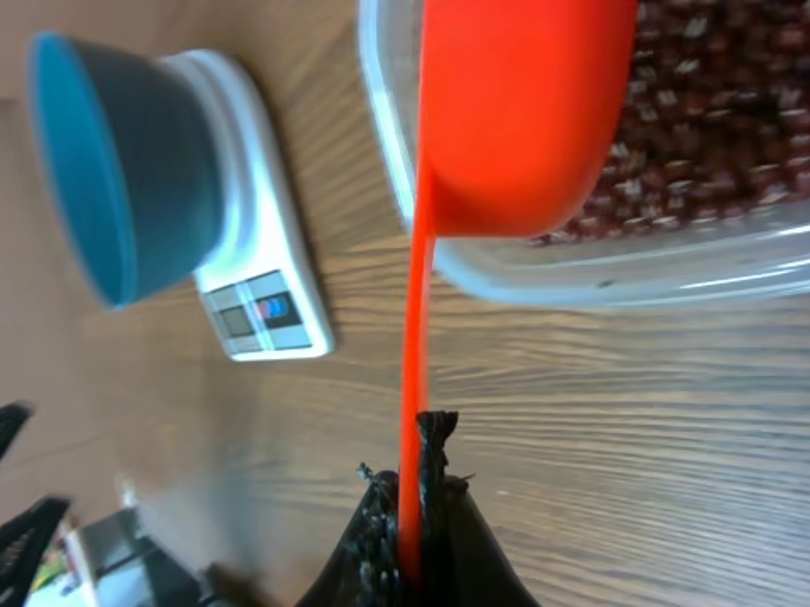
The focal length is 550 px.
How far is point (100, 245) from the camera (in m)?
0.400
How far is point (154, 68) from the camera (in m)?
0.314
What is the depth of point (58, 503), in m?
0.361
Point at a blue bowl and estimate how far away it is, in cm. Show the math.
Pixel: (127, 149)
Edge pixels: (95, 44), (169, 286)
Apparent size = sqrt((169 - 95)^2 + (286 - 44)^2) = 253 px
Physical size: about 13.9 cm
Depth = focal length * physical size / apparent size = 550 * 13.9 / 253 = 30.2 cm
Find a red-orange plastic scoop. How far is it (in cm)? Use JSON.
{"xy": [525, 58], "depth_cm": 8.9}
